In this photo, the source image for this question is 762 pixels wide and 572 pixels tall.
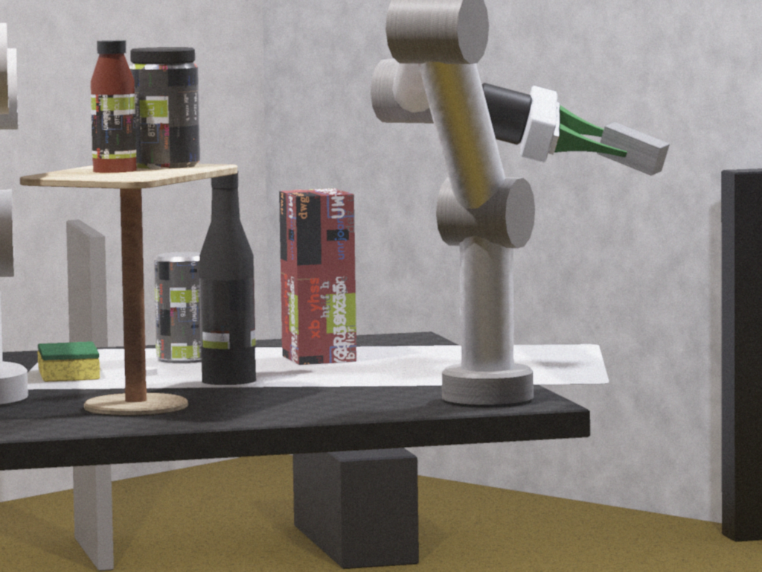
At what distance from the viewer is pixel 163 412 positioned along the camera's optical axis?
10.234ft

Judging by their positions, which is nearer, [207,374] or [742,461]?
[207,374]

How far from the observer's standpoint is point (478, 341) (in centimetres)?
314.4

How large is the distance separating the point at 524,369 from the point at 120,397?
0.425 meters

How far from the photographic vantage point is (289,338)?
3.486 meters

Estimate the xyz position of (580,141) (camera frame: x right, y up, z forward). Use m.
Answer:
(0.226, 0.163, 3.439)

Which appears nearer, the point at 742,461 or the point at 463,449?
the point at 742,461

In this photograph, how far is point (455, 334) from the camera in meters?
7.429

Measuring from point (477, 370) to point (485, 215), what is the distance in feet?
0.536

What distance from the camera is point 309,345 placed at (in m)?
3.450

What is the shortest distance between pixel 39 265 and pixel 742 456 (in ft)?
5.884

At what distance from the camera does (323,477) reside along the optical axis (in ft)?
21.692

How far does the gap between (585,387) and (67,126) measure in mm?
1404

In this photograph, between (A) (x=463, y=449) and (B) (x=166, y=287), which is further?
(A) (x=463, y=449)

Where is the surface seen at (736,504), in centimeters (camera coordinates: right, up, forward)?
(78.2, -48.0, 668.1)

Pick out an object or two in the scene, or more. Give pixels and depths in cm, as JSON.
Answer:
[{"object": "jar", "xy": [166, 107], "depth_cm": 314.1}, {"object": "box", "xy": [318, 276], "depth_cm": 344.3}]

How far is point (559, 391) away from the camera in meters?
7.210

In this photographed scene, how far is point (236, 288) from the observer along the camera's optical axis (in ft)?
10.819
